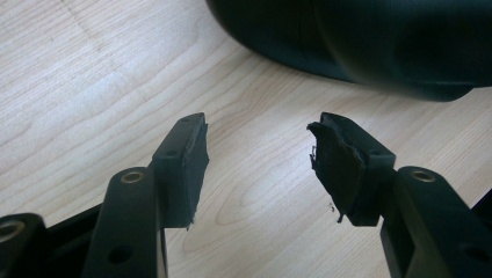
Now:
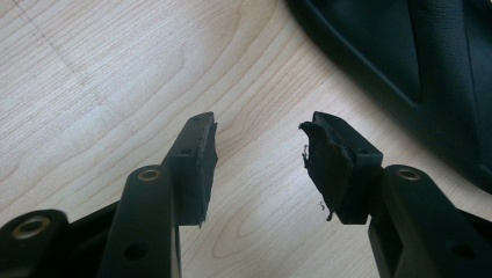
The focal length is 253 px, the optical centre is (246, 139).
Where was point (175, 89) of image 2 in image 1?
[188, 62]
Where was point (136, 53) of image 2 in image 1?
[152, 25]
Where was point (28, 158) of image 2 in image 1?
[41, 117]
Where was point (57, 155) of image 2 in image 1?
[70, 117]
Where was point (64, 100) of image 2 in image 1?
[80, 64]
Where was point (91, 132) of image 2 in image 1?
[104, 97]
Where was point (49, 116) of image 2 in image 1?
[64, 78]
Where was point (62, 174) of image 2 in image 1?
[73, 135]
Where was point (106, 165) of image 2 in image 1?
[117, 129]
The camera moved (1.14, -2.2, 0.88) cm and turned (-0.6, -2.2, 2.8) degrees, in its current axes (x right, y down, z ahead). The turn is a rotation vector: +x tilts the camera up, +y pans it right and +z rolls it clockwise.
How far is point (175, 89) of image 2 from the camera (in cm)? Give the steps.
In image 1: (188, 62)
Lens distortion: small
Corrected for the turn = (188, 62) rotated by (0.6, 2.2, -2.8) degrees = (194, 62)
Parallax in y = 62 - 89 = -27 px
Pixels from centre = 62 - 139 = -77 px
Depth = (focal length * move down - pixels from centre * move ahead) / parallax = (253 * (-2.2) - (-77) * 0.88) / (-27) = (-556.6 - (-67.76)) / (-27) = -488.84 / (-27) = 18.1 cm
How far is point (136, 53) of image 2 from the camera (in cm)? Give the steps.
In image 1: (152, 25)
Lens distortion: small
Corrected for the turn = (152, 25) rotated by (0.6, 2.2, -2.8) degrees = (157, 28)
Parallax in y = 28 - 53 = -25 px
Pixels from centre = 28 - 139 = -111 px
Depth = (focal length * move down - pixels from centre * move ahead) / parallax = (253 * (-2.2) - (-111) * 0.88) / (-25) = (-556.6 - (-97.68)) / (-25) = -458.92 / (-25) = 18.4 cm
